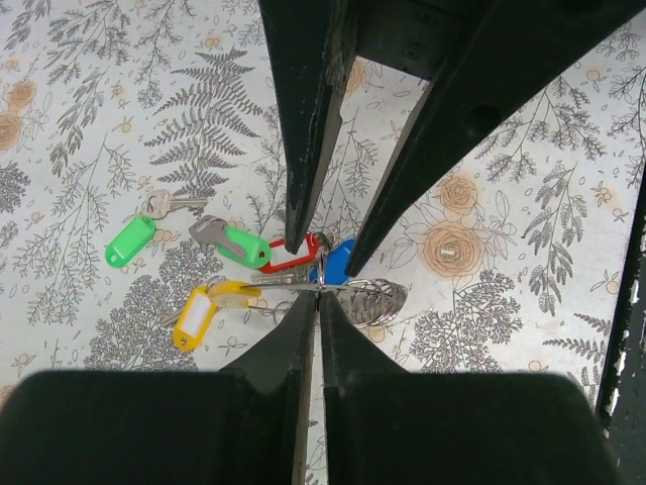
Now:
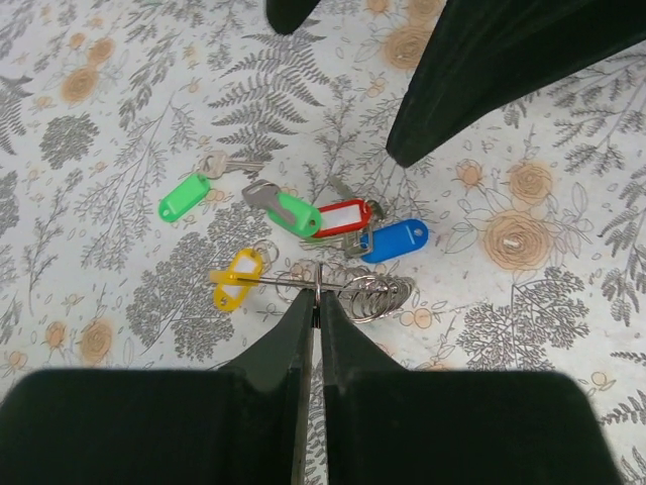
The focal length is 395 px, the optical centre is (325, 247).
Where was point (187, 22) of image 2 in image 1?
[111, 60]
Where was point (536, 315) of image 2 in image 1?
[476, 316]
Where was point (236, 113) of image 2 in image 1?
[174, 150]
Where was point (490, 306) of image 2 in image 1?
[435, 314]
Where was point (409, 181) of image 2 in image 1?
[349, 203]
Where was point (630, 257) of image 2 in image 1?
[549, 253]
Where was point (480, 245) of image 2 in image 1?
[421, 257]
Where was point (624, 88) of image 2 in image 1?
[529, 100]
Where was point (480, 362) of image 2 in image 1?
[433, 366]
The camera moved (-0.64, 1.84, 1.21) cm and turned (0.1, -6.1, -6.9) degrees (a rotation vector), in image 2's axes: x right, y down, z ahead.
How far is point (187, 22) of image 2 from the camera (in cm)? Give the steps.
In image 1: (111, 60)
Lens distortion: small
Without the rotation = (111, 60) rotated by (-0.1, 6.1, 6.9) degrees = (185, 49)
Parallax in y = 49 - 22 = 27 px
Pixels from centre = 49 - 247 = -198 px
Depth = (focal length × move down - pixels from centre × move ahead) / parallax = (395 × 1.84 - (-198) × 1.21) / 27 = (726.8 - (-239.58)) / 27 = 966.38 / 27 = 35.8 cm
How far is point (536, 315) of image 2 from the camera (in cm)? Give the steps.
In image 1: (476, 316)
Lens distortion: small
Without the rotation = (476, 316) rotated by (-0.1, 6.1, 6.9) degrees = (516, 341)
Parallax in y = 341 - 315 = 26 px
Pixels from centre = 341 - 247 = 94 px
Depth = (focal length × move down - pixels from centre × move ahead) / parallax = (395 × 1.84 - 94 × 1.21) / 26 = (726.8 - 113.74) / 26 = 613.06 / 26 = 23.6 cm
